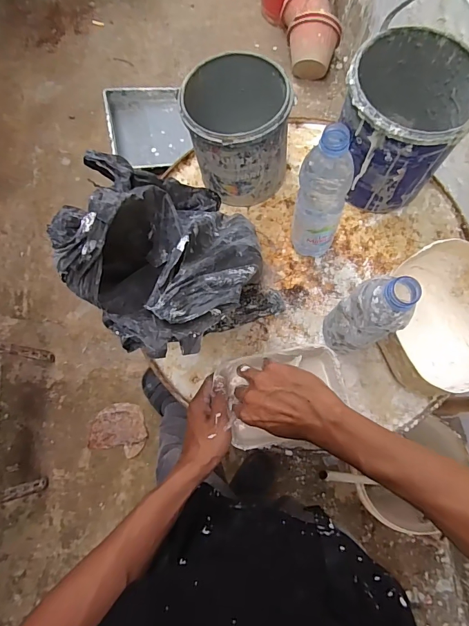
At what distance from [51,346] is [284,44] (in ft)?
6.245

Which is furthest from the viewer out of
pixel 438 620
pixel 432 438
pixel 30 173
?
pixel 30 173

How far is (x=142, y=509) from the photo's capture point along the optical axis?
17.21 inches

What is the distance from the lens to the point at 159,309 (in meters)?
0.367

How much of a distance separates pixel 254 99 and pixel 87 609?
0.662m

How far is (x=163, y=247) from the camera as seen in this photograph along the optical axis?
0.485 meters

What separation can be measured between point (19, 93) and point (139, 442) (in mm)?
1782

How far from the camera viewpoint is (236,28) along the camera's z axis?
2.077 m

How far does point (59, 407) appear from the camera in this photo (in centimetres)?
150.4

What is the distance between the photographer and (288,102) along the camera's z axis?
1.679 ft

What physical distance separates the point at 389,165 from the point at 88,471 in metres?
1.394

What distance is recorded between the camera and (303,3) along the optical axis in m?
1.819

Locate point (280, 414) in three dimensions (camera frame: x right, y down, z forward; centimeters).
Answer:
(4.7, 10.2, 39.3)

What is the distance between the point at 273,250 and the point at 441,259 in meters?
0.250

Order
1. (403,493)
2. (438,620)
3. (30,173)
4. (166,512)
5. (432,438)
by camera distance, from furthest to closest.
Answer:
(30,173) > (438,620) > (432,438) > (166,512) > (403,493)

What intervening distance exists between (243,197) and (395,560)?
4.575 ft

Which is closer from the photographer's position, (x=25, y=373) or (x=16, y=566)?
(x=16, y=566)

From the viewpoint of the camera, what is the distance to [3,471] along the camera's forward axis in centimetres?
142.3

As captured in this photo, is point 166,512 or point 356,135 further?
point 356,135

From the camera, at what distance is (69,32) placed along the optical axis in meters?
2.091

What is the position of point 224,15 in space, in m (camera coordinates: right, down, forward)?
(-0.054, -1.644, 2.112)

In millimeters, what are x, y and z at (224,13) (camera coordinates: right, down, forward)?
(-54, -1660, 2118)

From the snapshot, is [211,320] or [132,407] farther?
[132,407]
